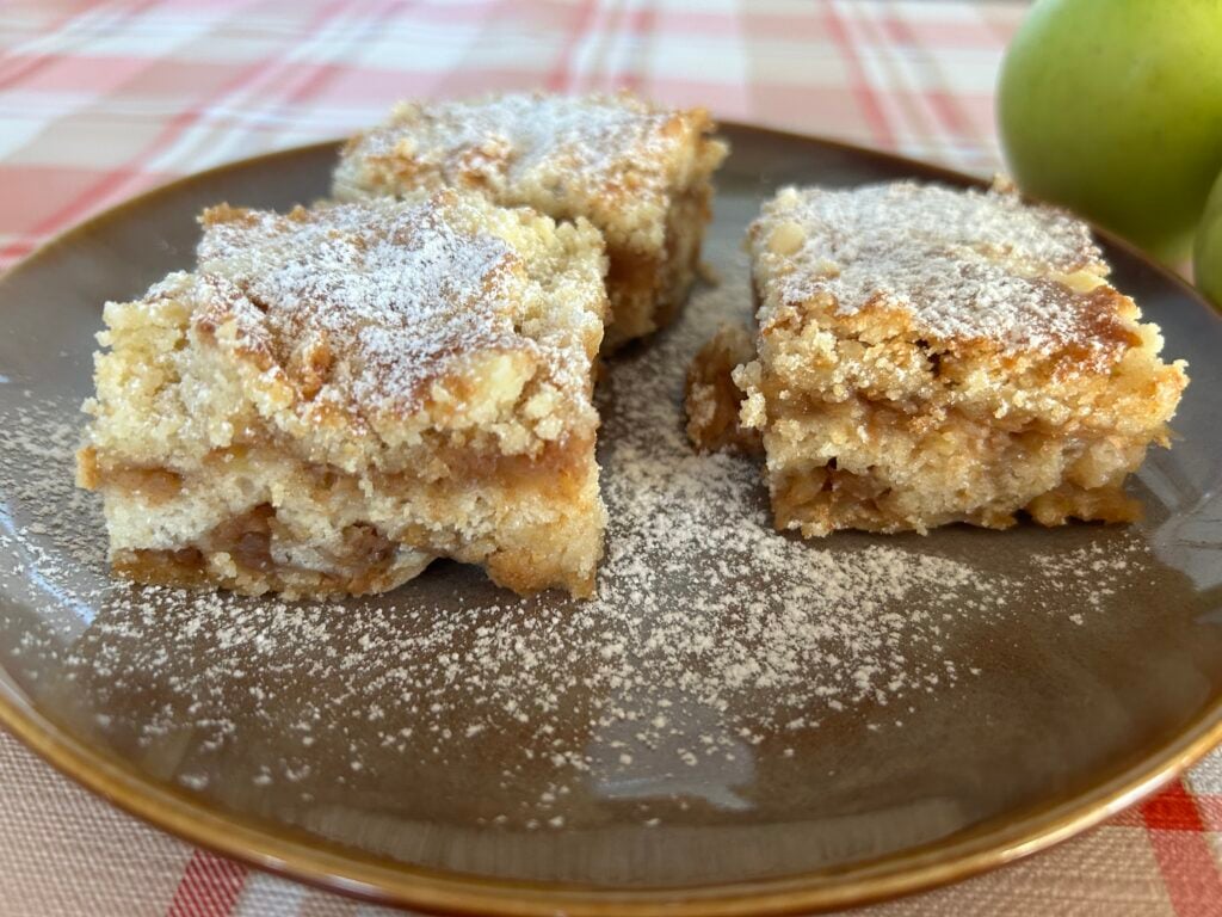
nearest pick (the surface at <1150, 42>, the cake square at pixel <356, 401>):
cake square at pixel <356, 401>
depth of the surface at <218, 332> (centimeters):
17.5
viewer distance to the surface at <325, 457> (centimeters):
17.6
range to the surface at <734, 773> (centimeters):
16.2
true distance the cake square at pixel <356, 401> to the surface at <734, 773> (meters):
0.062
